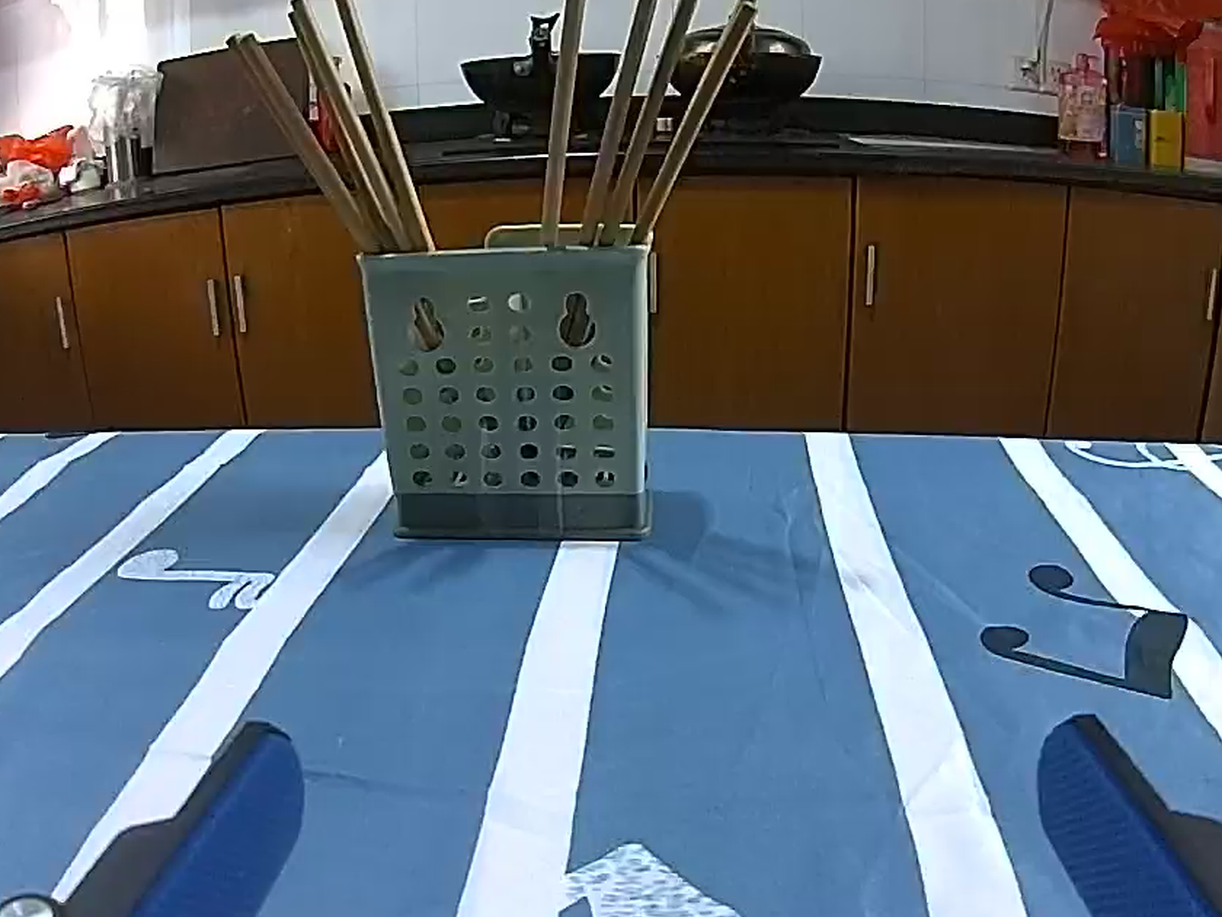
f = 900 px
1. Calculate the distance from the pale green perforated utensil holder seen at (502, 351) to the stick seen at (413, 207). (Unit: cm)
8
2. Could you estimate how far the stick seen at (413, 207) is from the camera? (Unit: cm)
36
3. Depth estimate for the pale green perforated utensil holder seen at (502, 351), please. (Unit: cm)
40
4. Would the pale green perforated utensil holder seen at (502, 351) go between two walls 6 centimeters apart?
No
